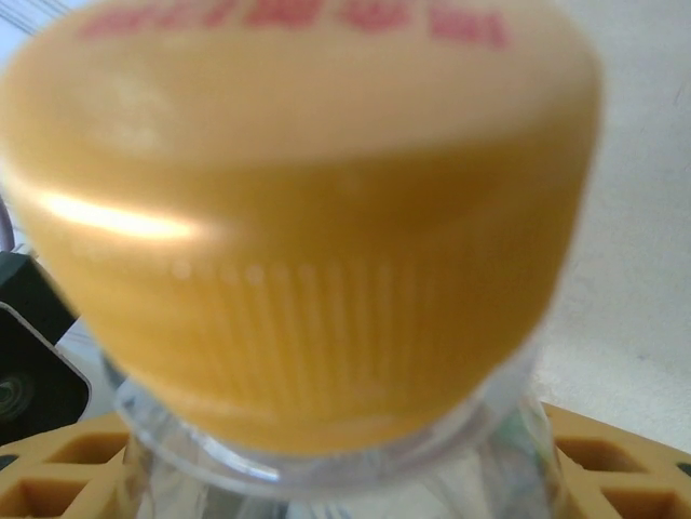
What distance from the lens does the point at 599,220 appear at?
1.078 feet

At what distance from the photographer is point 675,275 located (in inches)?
11.08

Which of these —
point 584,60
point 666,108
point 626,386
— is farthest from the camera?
point 584,60

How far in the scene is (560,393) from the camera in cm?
30.1

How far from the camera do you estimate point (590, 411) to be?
0.935 feet

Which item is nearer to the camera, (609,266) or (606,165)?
(609,266)

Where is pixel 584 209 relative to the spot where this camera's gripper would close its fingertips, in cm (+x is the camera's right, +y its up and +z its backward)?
(19.4, 7.2, -24.6)

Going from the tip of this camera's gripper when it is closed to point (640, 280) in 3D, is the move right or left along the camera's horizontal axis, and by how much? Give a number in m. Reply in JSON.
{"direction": "right", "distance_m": 0.207}

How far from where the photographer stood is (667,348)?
0.27 m

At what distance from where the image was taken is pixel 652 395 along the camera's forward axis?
0.27m

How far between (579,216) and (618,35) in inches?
7.00

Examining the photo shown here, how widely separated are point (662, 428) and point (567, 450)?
0.25 meters

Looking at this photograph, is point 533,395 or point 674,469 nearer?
point 674,469

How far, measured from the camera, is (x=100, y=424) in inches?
2.89

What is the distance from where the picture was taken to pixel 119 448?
7.2 centimetres

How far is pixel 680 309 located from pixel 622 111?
0.17 meters

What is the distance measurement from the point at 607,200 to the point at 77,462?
370 millimetres

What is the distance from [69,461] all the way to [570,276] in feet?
1.12

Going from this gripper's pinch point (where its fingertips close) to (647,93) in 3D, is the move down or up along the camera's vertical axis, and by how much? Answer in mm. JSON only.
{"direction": "up", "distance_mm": 166}

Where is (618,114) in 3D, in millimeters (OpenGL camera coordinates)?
(229, 119, -351)

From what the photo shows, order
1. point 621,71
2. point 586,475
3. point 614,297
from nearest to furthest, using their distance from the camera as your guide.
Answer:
point 586,475
point 614,297
point 621,71

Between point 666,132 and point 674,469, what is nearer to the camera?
point 674,469

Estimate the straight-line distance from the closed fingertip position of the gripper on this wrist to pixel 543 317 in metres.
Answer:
0.28

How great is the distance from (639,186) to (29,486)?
1.251 ft

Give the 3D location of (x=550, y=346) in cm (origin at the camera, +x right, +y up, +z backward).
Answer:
(15.6, -6.7, -31.8)

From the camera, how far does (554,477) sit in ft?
0.20

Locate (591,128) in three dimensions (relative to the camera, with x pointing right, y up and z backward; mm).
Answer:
(214, 111, -364)
